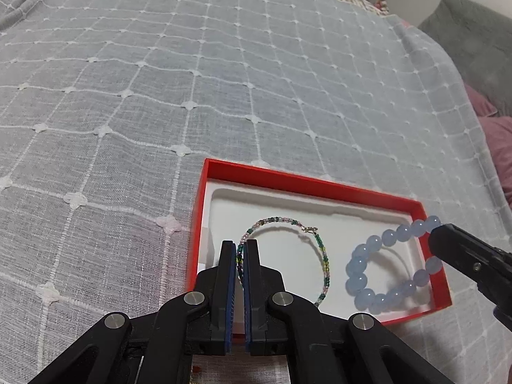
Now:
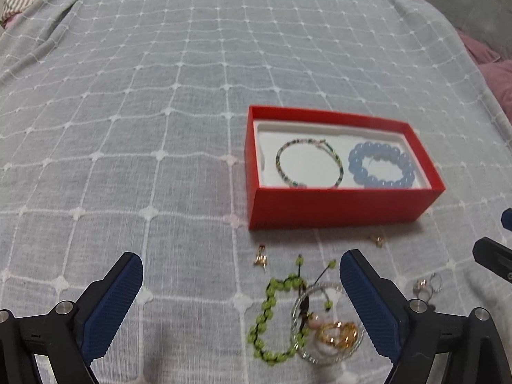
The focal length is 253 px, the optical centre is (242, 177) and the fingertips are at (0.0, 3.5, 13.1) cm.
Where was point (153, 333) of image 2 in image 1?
out of view
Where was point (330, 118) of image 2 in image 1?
[321, 190]
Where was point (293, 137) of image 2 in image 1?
[264, 214]
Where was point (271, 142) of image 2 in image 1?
[230, 217]
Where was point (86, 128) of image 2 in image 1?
[7, 136]
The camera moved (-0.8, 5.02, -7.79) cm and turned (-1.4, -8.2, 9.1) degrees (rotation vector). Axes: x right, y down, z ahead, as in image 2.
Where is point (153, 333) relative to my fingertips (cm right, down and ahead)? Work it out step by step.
In image 1: out of view, so can't triangulate
Depth by eye ~ 13.9 cm
Right of the camera ~ -6.0 cm
Down from the camera ~ 10.5 cm
Offset = (right, down, depth) - fingertips = (-6.0, 10.5, 13.9) - (0.0, 3.5, 13.1) = (-6.0, 7.0, 0.8) cm
Between the fingers? no
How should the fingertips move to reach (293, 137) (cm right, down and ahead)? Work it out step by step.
In image 1: (264, 214)
Lens distortion: small
Without the rotation = (264, 214) rotated by (1.4, 8.2, -9.1) degrees = (306, 202)
Disparity in y = 202 - 137 = 65 px
Pixels from centre = 202 - 177 = 25 px
Depth = (focal length * move down - pixels from centre * move ahead) / disparity = (253 * 5.02 - 25 * (-7.79)) / 65 = (1270.06 - (-194.75)) / 65 = 1464.81 / 65 = 22.5 cm
Right of the camera ~ 4.7 cm
Down from the camera ~ -3.6 cm
Offset = (right, down, depth) - fingertips = (4.7, -3.6, 22.5) - (0.0, 3.5, 13.1) = (4.7, -7.1, 9.4) cm
Between the fingers? no
